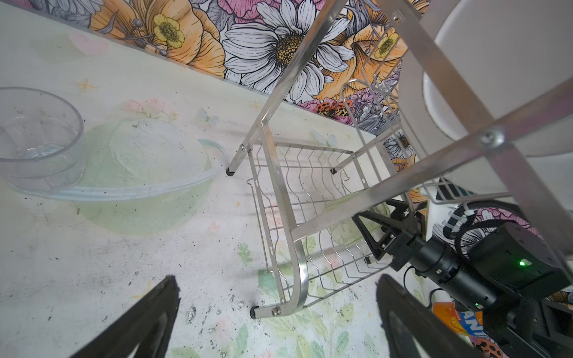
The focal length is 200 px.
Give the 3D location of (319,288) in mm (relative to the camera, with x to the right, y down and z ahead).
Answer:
(62, 197, 397)

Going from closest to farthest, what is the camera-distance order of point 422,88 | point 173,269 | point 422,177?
point 422,177 < point 422,88 < point 173,269

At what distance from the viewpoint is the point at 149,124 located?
0.345 meters

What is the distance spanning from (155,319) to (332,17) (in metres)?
0.238

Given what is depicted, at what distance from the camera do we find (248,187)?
40.4 centimetres

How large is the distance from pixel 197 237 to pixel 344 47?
548 mm

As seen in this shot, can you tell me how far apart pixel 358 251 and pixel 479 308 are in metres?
0.226

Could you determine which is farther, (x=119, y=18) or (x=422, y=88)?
(x=119, y=18)

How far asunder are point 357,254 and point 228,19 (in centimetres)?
57.0

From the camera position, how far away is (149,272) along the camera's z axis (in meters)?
0.261

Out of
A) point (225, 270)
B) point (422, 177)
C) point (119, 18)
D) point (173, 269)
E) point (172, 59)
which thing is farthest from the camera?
point (172, 59)

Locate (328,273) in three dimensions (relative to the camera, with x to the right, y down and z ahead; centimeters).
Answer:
(8.4, 18.0, 42.3)

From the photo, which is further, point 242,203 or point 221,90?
point 221,90

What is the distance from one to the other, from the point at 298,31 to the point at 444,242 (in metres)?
0.491

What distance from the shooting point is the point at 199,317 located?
0.272m

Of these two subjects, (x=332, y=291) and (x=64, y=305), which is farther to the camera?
(x=332, y=291)

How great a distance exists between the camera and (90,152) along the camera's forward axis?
27.8 centimetres

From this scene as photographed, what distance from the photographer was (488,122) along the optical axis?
0.360 feet

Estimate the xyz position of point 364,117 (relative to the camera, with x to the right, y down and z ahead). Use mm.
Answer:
(306, -227, 801)

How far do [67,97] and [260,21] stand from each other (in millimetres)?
373

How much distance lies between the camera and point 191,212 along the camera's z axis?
32.2cm

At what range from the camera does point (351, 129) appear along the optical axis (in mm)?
773

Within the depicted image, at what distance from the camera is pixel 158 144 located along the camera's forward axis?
13.34 inches
